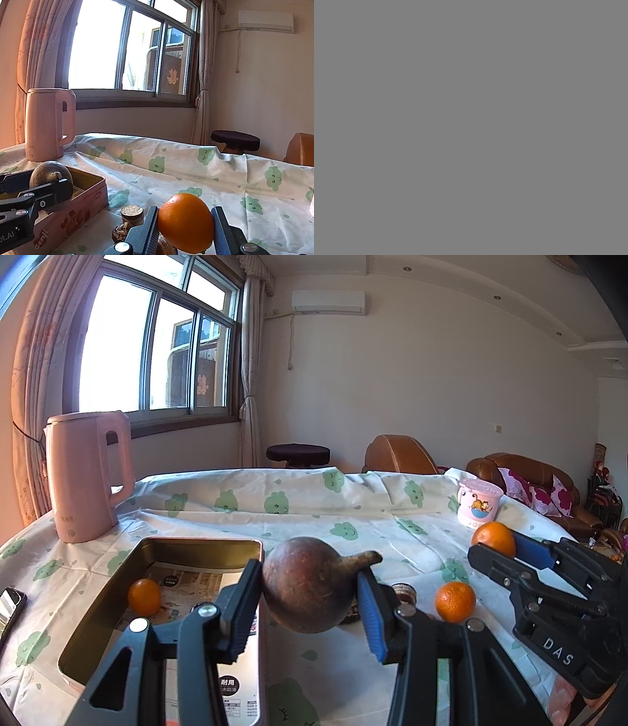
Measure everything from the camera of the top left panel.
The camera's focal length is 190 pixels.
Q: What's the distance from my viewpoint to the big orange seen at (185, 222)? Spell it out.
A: nine centimetres
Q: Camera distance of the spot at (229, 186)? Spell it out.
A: thirty-seven centimetres
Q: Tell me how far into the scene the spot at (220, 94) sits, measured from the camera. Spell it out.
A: two hundred fifty-three centimetres
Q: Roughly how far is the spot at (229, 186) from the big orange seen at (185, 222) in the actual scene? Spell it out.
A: thirty-three centimetres
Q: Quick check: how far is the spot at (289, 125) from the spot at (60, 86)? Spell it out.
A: two hundred forty-five centimetres
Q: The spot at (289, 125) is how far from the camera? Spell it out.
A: one hundred ninety-two centimetres
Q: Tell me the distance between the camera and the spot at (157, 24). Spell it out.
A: one hundred eighty-nine centimetres
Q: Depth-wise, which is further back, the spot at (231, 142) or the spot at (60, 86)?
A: the spot at (231, 142)
